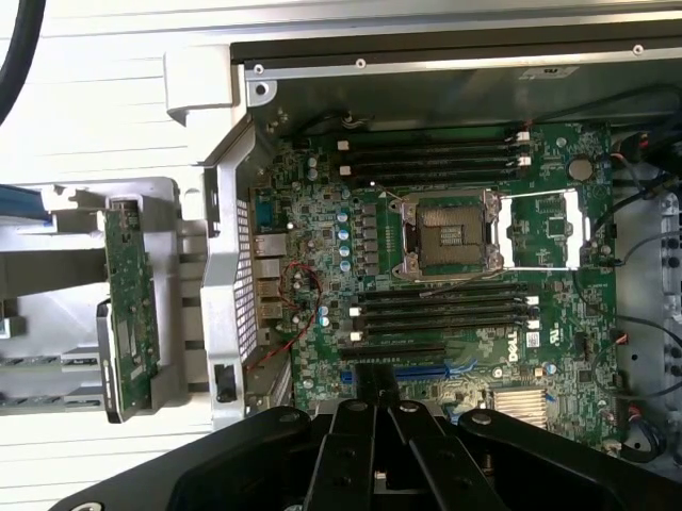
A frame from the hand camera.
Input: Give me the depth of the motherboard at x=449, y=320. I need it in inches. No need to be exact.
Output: 14 inches.
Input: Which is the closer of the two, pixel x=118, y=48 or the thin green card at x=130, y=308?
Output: The thin green card at x=130, y=308.
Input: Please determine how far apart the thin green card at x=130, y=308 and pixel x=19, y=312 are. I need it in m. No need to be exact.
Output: 0.14 meters.
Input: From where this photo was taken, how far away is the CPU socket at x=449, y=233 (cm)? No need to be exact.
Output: 36 centimeters.
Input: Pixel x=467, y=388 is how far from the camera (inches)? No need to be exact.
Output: 14 inches.
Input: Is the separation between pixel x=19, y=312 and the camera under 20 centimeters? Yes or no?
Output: No.
